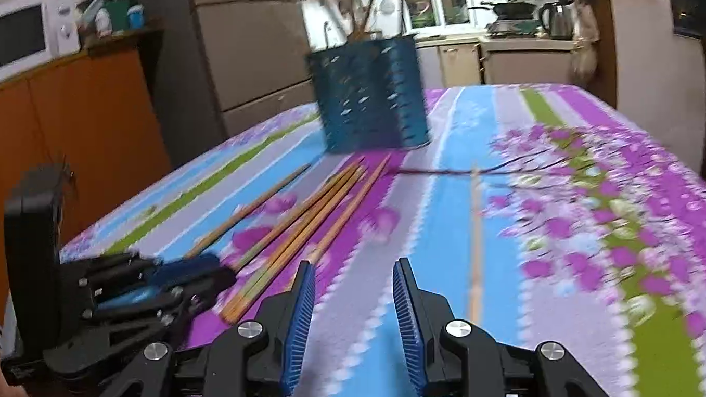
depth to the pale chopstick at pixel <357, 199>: 11 in
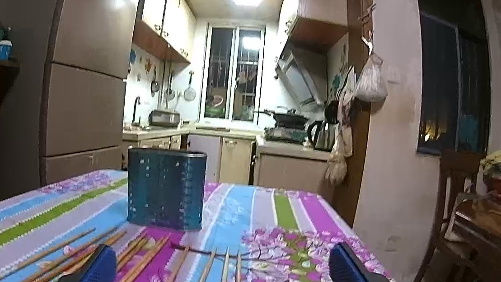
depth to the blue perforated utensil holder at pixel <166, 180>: 19 in
